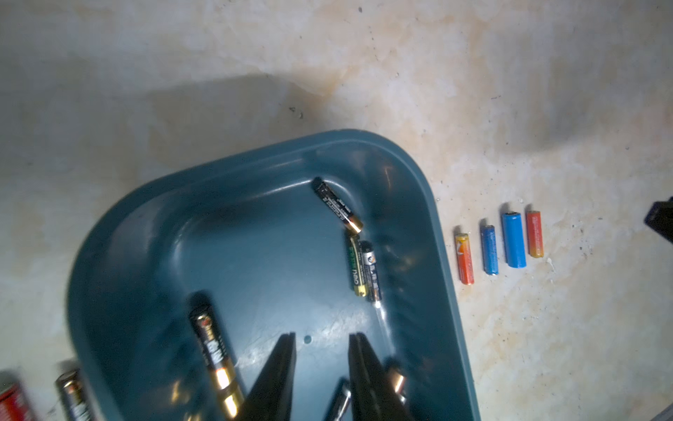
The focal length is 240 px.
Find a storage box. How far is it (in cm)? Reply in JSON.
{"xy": [408, 174], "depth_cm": 11.2}
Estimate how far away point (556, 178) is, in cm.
24.0
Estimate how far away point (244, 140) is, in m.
0.16
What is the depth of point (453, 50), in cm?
20.0
